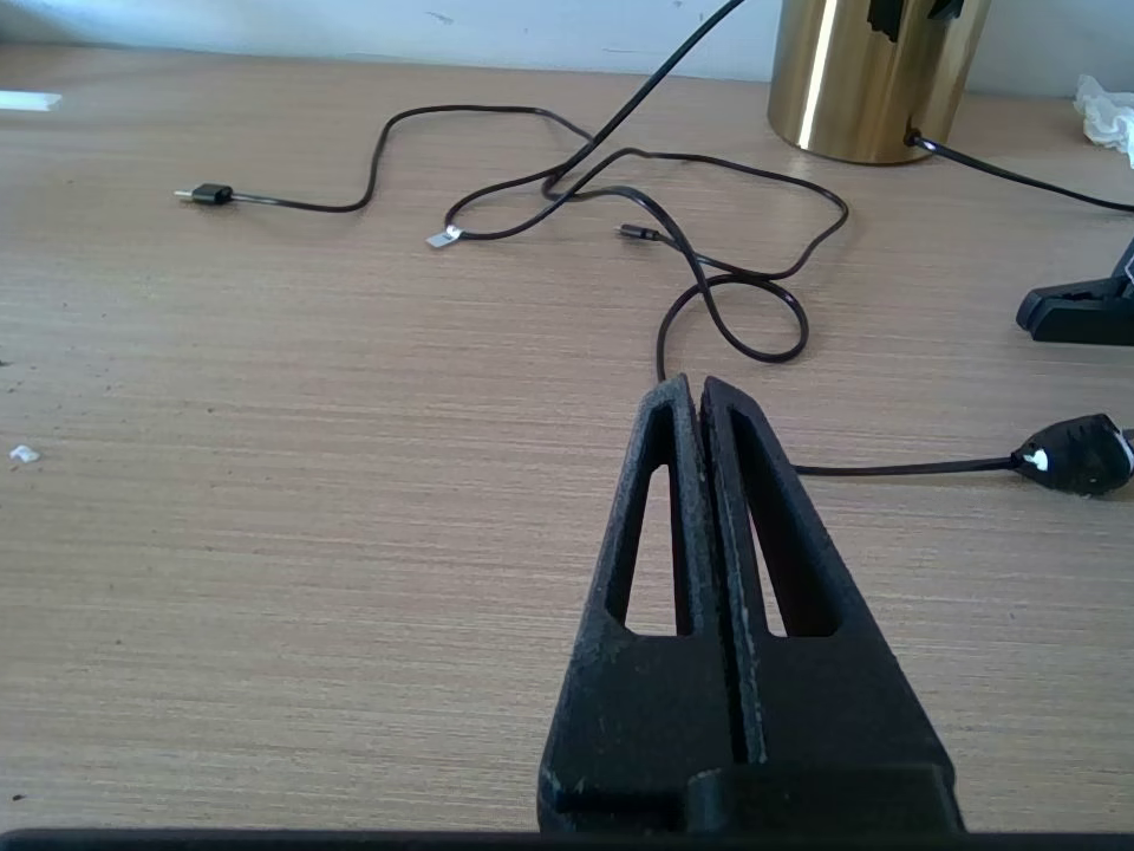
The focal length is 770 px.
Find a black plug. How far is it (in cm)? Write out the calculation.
Position in the image: (1079, 456)
Edges: (1071, 420), (1082, 495)
Apparent size = √((1082 − 1071)² + (495 − 420)²) = 76 px
True size ≈ 3.1 cm
Depth = focal length × true size ÷ apparent size = 770 × 3.1 ÷ 76 = 31.4 cm
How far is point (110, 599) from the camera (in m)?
0.267
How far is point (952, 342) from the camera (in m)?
0.371
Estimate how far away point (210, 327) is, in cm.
36.2
